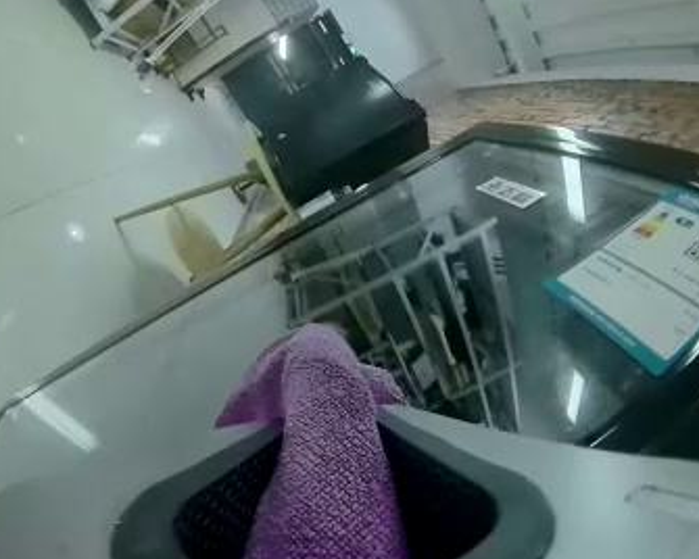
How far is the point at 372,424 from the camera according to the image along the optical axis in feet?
0.29

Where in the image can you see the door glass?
(516, 259)

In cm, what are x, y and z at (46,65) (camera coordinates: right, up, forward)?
(-148.2, 103.9, 92.9)

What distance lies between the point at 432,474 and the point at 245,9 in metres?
3.95

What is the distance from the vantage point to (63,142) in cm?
94.2

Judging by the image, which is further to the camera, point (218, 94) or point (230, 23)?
point (218, 94)

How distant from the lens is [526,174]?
8.92 inches

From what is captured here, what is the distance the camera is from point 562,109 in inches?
49.61

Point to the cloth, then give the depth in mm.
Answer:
[318, 530], 65 mm

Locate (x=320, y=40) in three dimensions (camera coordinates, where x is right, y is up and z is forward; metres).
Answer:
(-0.289, 2.769, 3.041)

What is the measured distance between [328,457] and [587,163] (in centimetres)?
24.9

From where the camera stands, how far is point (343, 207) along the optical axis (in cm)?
35.4

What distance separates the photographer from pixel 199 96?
10.945 feet

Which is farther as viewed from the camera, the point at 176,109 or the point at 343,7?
the point at 343,7

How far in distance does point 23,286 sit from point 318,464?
1031mm

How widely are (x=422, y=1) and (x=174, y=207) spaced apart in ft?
9.13

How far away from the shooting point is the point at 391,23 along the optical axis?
9.533ft

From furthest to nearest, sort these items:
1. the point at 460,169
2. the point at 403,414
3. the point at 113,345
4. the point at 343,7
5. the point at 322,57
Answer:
the point at 322,57 → the point at 343,7 → the point at 113,345 → the point at 460,169 → the point at 403,414

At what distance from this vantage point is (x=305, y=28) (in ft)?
9.71
